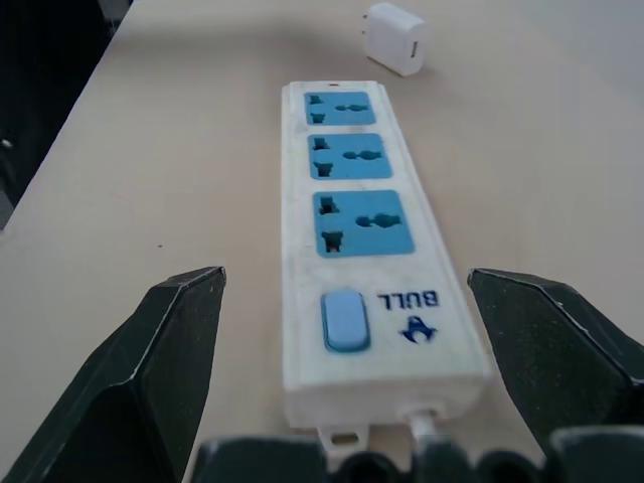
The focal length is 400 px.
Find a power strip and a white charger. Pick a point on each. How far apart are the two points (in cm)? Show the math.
Power strip: at (383, 349), depth ≈ 10.6 cm
White charger: at (396, 34), depth ≈ 27.4 cm
Offset across the image ≈ 17.7 cm
Depth offset = 27.4 - 10.6 = 16.8 cm
Total distance = √(offset across the image² + depth offset²) = √(17.7² + 16.8²) = 24.4 cm
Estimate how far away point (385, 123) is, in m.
0.194
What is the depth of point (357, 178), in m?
0.161
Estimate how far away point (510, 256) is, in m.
0.187
